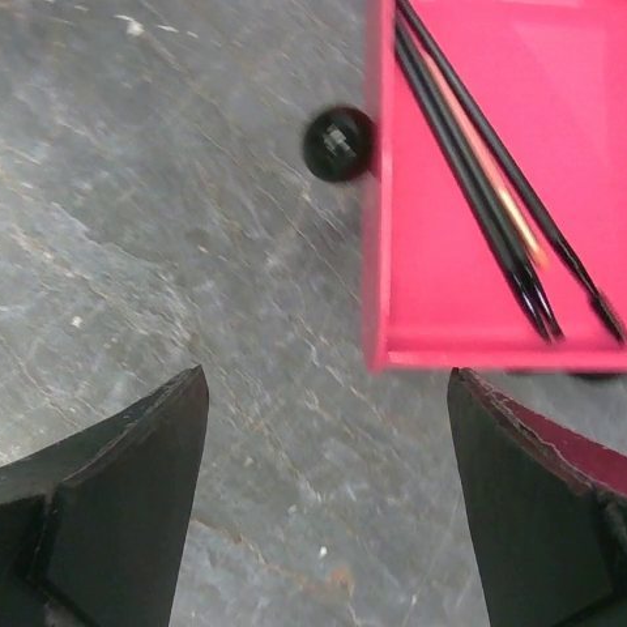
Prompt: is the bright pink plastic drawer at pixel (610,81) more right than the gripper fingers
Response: yes

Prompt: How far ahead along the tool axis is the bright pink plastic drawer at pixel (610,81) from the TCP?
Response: 15.8 cm

